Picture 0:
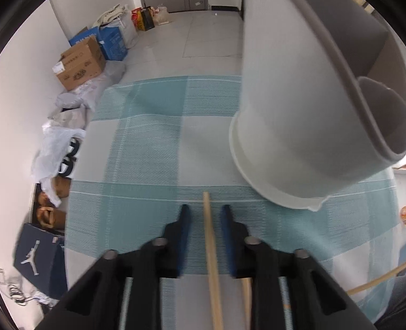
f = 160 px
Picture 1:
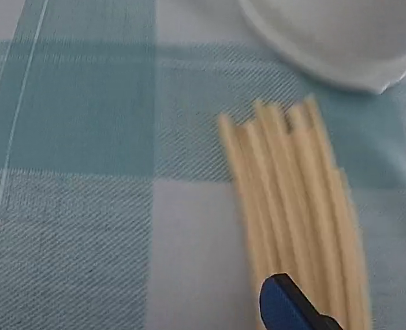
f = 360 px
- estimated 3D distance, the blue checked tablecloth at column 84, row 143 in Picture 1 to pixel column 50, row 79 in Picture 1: 3.8 cm
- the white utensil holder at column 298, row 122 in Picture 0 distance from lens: 5.3 cm
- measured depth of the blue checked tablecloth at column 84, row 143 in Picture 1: 14.1 cm
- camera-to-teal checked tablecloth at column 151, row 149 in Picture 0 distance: 14.5 cm
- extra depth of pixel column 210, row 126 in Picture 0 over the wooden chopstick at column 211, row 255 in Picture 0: 4.4 cm
